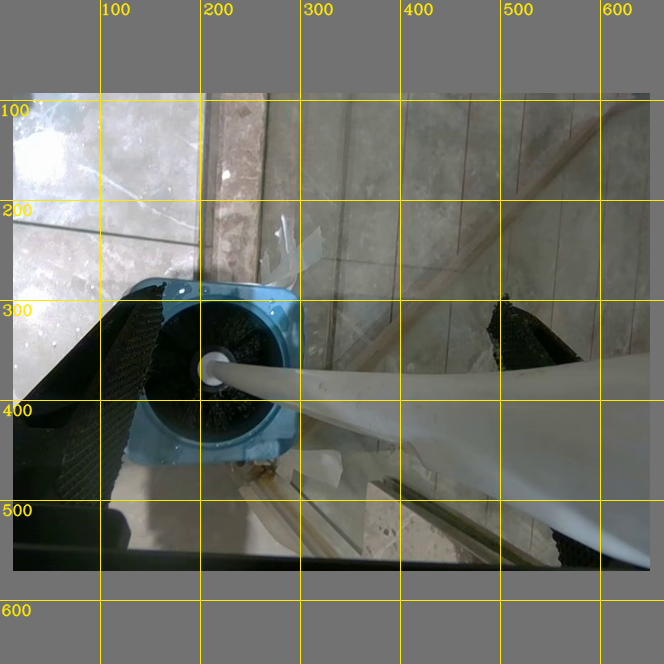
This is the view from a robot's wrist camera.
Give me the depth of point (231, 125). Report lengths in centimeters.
35.2 cm.
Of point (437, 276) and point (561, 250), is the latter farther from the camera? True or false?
True.
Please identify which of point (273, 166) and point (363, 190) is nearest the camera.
Point (273, 166).
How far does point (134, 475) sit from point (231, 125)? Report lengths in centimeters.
30.9 cm.
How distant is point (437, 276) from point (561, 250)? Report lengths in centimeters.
19.9 cm.
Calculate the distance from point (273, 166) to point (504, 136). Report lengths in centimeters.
31.6 cm.
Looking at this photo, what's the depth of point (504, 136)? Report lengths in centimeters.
54.0 cm.
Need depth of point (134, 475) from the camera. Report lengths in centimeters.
38.1 cm.
